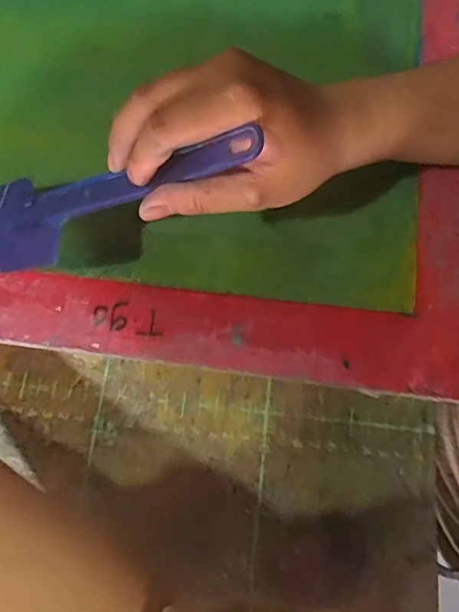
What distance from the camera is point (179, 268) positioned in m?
0.32

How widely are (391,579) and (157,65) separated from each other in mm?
342

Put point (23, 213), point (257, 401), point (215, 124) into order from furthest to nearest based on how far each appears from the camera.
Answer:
1. point (257, 401)
2. point (23, 213)
3. point (215, 124)

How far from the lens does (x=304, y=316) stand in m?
0.31

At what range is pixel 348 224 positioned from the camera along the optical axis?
31.5 cm

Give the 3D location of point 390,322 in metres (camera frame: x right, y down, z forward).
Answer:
(0.095, 0.005, 0.308)

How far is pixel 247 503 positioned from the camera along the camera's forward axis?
0.34m

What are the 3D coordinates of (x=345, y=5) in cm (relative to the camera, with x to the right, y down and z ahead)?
(8.4, -21.9, 32.3)

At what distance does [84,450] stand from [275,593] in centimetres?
13.1

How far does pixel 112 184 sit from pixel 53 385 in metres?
0.15

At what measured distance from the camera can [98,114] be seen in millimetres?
337

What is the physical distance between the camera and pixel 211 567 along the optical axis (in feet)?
1.11

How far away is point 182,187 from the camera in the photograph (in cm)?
23.0

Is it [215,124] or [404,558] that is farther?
[404,558]

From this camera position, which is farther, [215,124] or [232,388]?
[232,388]

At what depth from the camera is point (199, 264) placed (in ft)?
1.05

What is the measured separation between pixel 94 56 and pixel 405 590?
0.38 m

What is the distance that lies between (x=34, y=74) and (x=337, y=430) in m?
0.31

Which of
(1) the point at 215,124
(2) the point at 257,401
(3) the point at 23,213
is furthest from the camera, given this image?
(2) the point at 257,401

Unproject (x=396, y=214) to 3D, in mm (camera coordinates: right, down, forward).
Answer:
(106, -60, 313)

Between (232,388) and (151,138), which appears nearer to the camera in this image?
(151,138)

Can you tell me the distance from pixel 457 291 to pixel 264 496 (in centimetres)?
16.3

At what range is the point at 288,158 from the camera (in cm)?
22.3
